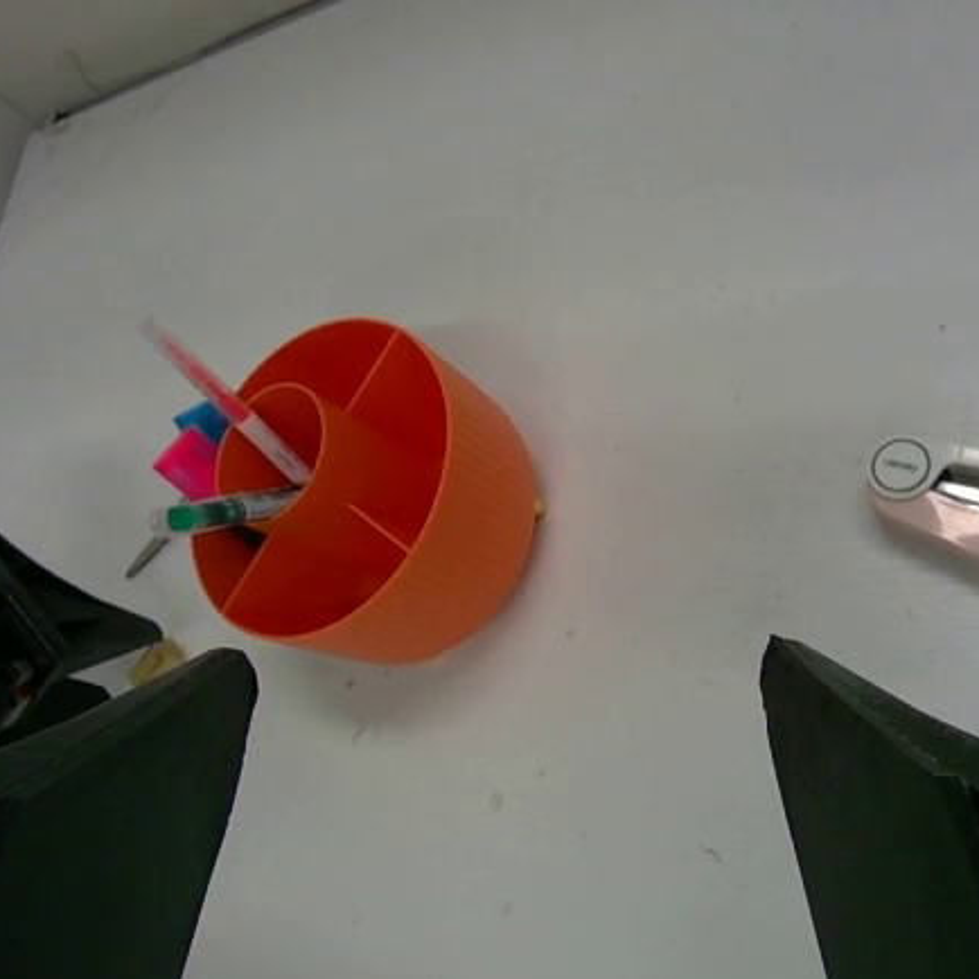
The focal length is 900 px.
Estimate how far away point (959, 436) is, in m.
0.35
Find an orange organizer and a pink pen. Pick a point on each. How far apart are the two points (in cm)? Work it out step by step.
Orange organizer: pixel (404, 540), depth ≈ 36.4 cm
Pink pen: pixel (163, 339), depth ≈ 35.8 cm
Difference in the image plane ≈ 12.6 cm
Depth difference = 36.4 − 35.8 = 0.6 cm
Total distance = √(difference in the image plane² + depth difference²) = √(12.6² + 0.6²) = 12.6 cm
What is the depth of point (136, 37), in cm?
75.1
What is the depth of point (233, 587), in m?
0.41
